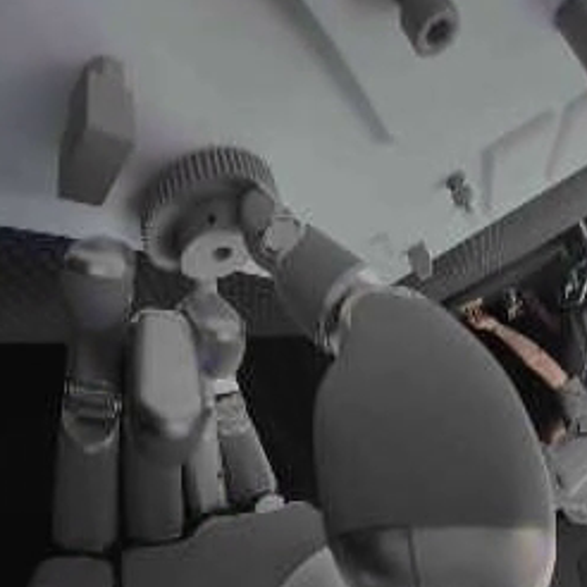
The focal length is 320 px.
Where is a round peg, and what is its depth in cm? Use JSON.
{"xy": [425, 10], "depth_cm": 5.5}
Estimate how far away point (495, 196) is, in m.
0.220
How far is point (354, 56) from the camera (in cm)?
8.0
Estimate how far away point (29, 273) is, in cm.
12.8
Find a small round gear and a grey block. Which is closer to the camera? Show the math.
Small round gear: at (211, 201), depth ~ 11.3 cm
Grey block: at (96, 134), depth ~ 5.7 cm
Comparison: 5.7 < 11.3
Closer to the camera: grey block
